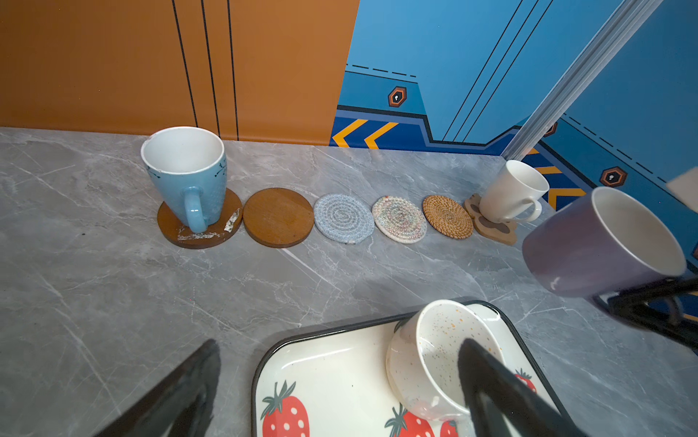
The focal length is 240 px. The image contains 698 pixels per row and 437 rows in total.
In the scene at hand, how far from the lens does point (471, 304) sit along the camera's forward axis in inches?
14.06

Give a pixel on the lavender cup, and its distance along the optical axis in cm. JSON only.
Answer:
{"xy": [600, 242], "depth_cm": 21.6}

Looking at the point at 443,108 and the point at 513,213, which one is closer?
the point at 513,213

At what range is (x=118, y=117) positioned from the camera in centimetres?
43.7

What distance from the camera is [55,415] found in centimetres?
20.9

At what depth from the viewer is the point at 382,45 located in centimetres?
46.4

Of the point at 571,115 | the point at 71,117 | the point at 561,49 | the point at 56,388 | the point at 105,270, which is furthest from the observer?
the point at 571,115

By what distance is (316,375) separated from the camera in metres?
0.27

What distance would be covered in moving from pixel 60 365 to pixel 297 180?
1.156ft

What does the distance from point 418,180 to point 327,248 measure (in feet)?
0.95

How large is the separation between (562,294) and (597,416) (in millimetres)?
194

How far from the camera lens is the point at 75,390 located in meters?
0.22

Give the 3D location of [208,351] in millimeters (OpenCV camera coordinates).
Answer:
(-46, 45, 86)

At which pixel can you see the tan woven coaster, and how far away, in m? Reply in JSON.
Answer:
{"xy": [447, 217], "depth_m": 0.489}

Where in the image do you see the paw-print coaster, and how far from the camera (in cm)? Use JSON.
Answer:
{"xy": [494, 228], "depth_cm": 49.9}

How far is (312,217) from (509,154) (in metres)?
0.71

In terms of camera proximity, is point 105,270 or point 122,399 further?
point 105,270

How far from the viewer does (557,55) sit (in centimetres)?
57.7

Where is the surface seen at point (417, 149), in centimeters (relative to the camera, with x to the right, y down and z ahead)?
(21.3, -16.7, 67.9)

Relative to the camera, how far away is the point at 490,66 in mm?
554
